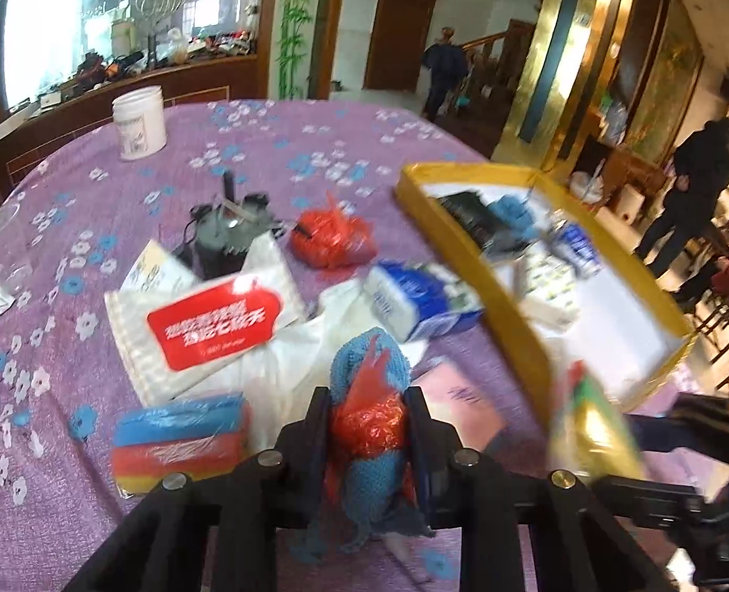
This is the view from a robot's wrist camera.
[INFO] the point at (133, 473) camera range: 10.4 cm.
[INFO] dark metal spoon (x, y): No dark metal spoon in this image.
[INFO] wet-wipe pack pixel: (201, 321)
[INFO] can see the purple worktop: Yes.
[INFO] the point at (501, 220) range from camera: 27.1 cm.
